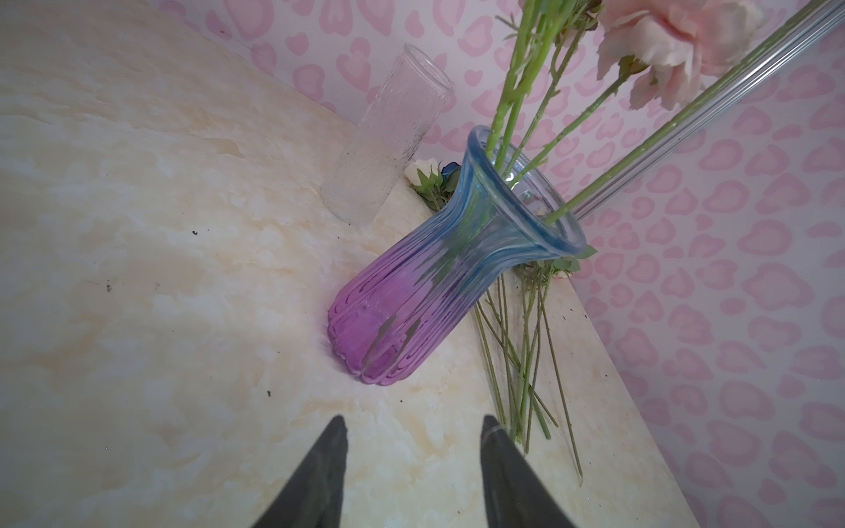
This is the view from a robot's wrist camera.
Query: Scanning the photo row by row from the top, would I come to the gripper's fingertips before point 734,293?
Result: No.
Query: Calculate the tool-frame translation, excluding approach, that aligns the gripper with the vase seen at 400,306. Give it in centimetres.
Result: It's 0.6 cm to the left and 4.5 cm down in the gripper's frame.
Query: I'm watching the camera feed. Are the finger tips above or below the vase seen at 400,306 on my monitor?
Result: In the frame, the finger tips are below the vase seen at 400,306.
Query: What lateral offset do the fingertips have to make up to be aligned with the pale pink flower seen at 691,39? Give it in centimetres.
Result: Best guess: 14.7 cm to the right.
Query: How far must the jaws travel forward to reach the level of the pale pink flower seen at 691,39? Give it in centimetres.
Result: 12.2 cm from the fingertips.
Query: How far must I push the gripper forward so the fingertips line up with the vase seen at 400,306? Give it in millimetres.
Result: Around 132 mm to go.
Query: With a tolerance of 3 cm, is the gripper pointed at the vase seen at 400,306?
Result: no
